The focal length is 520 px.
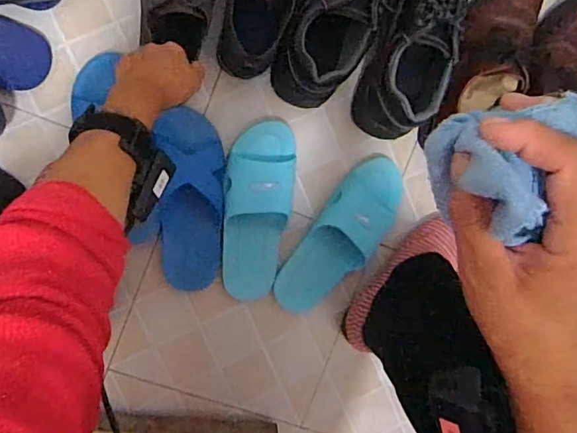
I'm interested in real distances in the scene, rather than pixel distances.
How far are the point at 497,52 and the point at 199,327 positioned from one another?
1.816 feet

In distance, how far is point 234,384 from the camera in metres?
0.805

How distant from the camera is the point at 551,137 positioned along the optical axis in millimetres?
228

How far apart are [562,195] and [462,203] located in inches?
1.58

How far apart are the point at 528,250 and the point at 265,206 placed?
48.3 centimetres

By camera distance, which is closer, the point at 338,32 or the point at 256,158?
the point at 338,32

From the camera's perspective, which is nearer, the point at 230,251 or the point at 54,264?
the point at 54,264

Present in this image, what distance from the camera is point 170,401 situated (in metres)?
0.776

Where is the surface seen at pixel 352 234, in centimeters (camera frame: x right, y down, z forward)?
(8.8, 2.4, 74.4)

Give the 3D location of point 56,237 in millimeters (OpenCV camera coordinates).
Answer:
(-138, 13, 303)

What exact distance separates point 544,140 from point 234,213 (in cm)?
51.1

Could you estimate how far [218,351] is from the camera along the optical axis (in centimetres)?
78.6

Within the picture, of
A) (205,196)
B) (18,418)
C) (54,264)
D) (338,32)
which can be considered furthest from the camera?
(205,196)

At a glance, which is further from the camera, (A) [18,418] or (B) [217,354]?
(B) [217,354]

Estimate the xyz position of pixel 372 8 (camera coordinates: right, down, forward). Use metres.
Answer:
(0.099, -0.245, 0.612)

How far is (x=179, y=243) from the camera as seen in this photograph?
722 mm

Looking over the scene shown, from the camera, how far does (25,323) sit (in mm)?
257

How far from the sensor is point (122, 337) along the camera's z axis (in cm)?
75.1

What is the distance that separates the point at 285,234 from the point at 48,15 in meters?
0.434

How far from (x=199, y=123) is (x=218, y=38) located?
0.386 ft

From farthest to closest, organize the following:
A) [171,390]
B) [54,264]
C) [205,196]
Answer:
[171,390], [205,196], [54,264]

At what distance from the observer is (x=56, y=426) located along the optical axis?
0.820ft

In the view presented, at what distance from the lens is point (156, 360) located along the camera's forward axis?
770 millimetres
